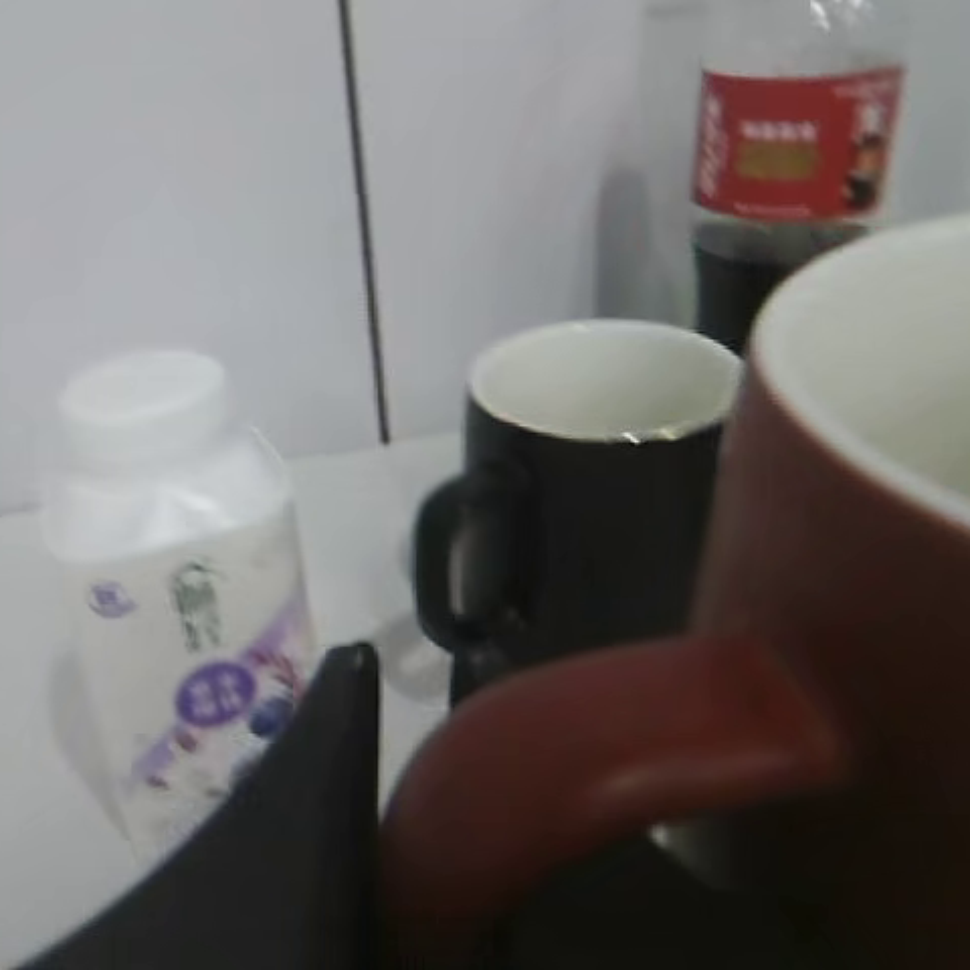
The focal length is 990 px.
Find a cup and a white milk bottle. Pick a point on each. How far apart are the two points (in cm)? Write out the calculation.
Cup: at (896, 609), depth ≈ 6.3 cm
White milk bottle: at (178, 568), depth ≈ 22.1 cm
Difference across the image ≈ 8.0 cm
Depth difference = 22.1 − 6.3 = 15.8 cm
Distance = √(difference across the image² + depth difference²) = √(8.0² + 15.8²) = 17.7 cm
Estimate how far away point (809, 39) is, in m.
0.31
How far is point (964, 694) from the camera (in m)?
0.06
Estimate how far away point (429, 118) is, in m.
0.39
